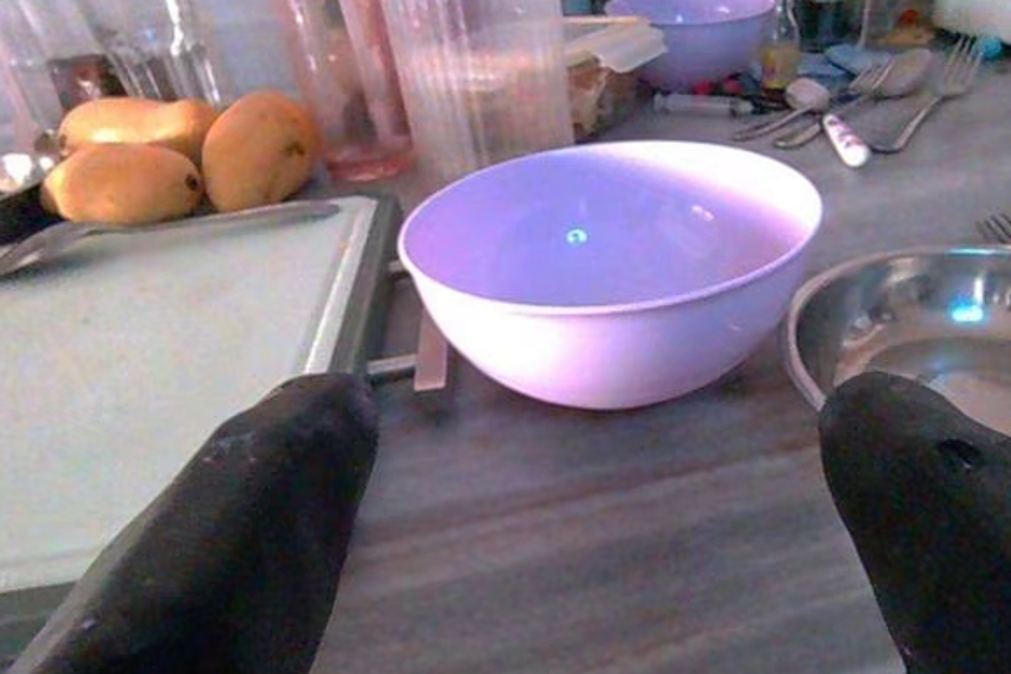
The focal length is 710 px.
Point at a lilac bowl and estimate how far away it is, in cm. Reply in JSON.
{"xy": [608, 265], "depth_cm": 28.8}
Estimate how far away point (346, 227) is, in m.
0.370
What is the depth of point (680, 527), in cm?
20.0
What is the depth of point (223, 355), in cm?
27.3
